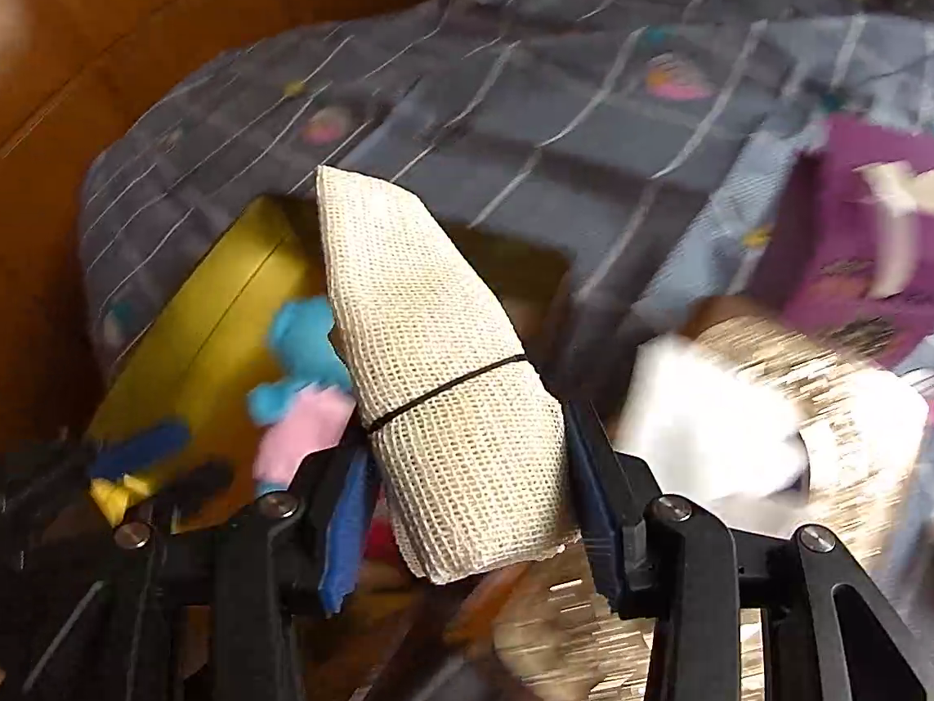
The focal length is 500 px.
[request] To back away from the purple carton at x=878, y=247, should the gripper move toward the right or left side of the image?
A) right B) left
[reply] B
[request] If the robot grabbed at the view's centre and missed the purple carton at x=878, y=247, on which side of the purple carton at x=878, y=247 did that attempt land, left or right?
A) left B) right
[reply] A
